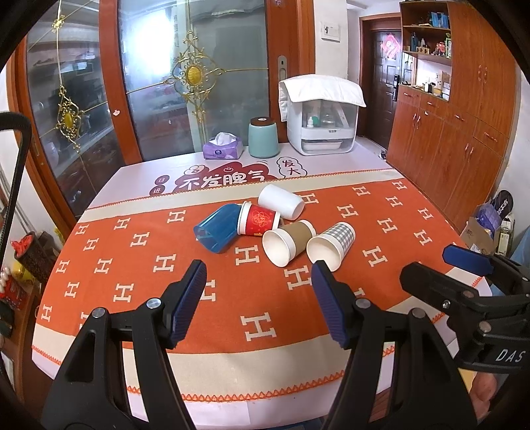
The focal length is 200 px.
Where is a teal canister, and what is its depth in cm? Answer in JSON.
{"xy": [263, 137], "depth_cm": 68.2}
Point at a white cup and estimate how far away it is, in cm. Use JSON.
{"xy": [281, 201], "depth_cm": 44.5}
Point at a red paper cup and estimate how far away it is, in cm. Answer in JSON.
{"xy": [260, 220], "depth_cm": 39.6}
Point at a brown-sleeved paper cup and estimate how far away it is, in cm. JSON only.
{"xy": [288, 242], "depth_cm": 33.1}
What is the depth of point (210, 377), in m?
0.212
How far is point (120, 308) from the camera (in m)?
0.285
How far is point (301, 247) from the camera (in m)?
0.355
